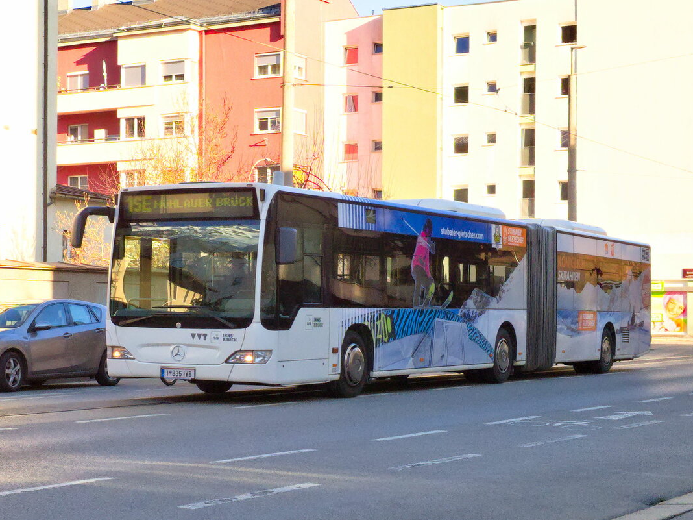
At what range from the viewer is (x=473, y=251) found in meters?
20.1

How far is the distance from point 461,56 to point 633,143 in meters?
10.0

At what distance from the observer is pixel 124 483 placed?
26.8ft

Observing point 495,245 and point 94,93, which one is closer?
point 495,245

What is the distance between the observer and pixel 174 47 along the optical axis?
60.7 metres

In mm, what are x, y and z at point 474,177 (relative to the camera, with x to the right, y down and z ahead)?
(6583, -4234, 59238)

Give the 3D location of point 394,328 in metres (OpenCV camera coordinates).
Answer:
(0.72, 1.03, 17.46)

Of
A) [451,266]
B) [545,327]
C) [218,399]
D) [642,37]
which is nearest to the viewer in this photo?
[218,399]

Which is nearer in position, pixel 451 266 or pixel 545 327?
pixel 451 266

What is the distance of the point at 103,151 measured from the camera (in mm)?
60571

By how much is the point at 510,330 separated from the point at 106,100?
144 feet

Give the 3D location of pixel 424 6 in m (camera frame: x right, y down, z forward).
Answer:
(4.04, -13.10, 59.49)

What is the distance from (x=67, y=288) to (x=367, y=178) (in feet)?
112

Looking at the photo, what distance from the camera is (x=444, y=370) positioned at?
18.9 metres

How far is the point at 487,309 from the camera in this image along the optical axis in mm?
20453

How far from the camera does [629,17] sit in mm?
55885

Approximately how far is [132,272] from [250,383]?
2.17 meters

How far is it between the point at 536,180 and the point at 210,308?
146 feet

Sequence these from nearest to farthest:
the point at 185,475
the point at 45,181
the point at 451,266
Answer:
the point at 185,475
the point at 451,266
the point at 45,181

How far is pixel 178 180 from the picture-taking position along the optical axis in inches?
1656

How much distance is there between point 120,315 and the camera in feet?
49.6

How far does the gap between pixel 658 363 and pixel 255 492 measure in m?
25.2

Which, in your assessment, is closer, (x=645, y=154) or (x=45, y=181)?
(x=45, y=181)
